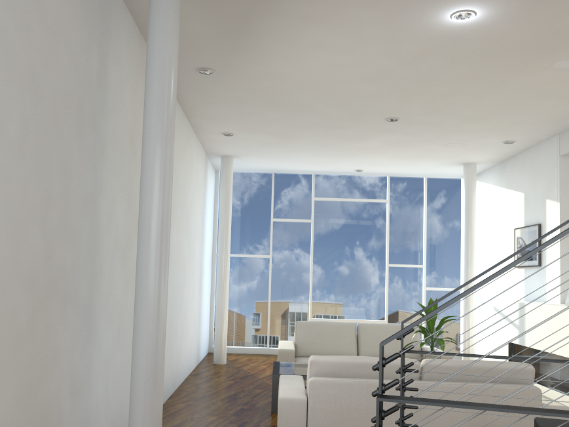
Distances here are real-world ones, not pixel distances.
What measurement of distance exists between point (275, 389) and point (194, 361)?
2.14m

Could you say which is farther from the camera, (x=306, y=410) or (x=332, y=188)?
(x=332, y=188)

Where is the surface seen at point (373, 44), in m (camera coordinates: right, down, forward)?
(0.53, -1.01, 3.52)

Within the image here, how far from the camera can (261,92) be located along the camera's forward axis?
4.46 m

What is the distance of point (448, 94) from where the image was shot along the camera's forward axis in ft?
14.4

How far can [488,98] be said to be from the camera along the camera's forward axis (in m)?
4.47

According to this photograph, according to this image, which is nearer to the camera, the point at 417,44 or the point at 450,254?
the point at 417,44

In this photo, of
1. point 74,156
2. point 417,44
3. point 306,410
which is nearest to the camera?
point 74,156

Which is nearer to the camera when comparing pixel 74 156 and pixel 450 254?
pixel 74 156

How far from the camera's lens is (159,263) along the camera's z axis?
2600 mm

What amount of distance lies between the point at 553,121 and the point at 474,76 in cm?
146

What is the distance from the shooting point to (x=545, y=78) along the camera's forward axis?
4.02 metres

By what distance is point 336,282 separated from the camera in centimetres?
772

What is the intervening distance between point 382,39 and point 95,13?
1.65 m

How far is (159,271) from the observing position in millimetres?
2596

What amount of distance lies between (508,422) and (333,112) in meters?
2.79

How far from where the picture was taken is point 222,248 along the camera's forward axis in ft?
21.9

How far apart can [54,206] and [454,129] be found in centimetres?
413

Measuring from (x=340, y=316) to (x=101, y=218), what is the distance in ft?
17.6

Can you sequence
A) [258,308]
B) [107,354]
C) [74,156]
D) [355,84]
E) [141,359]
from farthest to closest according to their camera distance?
[258,308] > [355,84] > [107,354] > [141,359] > [74,156]

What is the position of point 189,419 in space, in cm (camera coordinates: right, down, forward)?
(-66, 143, 397)

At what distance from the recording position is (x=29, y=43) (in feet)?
6.24

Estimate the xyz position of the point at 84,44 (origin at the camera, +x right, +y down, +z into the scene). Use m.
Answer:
(-0.84, -0.71, 2.44)
